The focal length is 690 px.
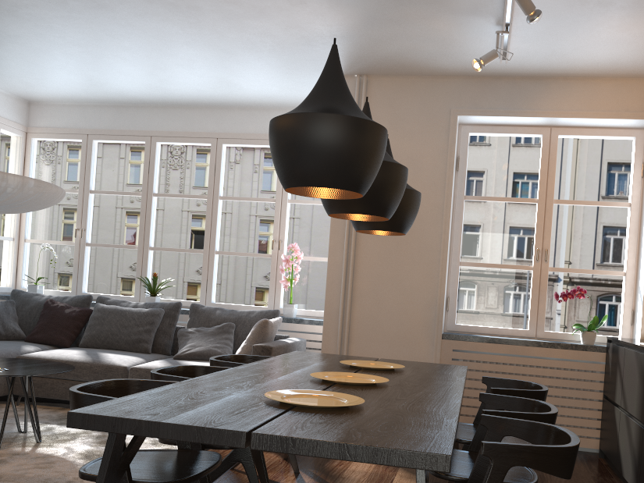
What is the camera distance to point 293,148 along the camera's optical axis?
89.4 inches

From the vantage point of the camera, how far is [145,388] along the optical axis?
8.97 ft

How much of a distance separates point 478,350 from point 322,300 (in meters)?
55.4

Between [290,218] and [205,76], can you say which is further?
[290,218]

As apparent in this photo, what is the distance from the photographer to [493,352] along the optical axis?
16.8 feet

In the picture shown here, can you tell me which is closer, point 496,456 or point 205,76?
point 496,456

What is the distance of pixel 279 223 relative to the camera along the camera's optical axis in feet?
21.7

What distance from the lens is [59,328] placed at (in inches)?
238

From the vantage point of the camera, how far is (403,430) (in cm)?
200

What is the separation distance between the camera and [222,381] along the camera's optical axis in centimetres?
276

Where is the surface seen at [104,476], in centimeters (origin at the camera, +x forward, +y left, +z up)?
(202, 64, -70)

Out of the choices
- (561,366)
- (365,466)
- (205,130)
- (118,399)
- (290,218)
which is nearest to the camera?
(118,399)

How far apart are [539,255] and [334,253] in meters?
1.61

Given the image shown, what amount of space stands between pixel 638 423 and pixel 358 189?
2.59 m

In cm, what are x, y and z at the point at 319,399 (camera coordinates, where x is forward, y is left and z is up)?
(246, 1, -57)

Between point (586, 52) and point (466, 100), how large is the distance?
3.19ft

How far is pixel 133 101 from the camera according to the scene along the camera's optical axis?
6950mm

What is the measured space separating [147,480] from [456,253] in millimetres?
3705

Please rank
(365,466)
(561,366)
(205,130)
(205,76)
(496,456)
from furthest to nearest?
(205,130)
(205,76)
(561,366)
(365,466)
(496,456)

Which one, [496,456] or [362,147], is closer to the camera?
[496,456]

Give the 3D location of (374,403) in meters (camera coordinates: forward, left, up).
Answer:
(2.46, -0.19, -0.59)

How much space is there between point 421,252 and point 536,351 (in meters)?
1.15

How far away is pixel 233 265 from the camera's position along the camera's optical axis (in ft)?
207
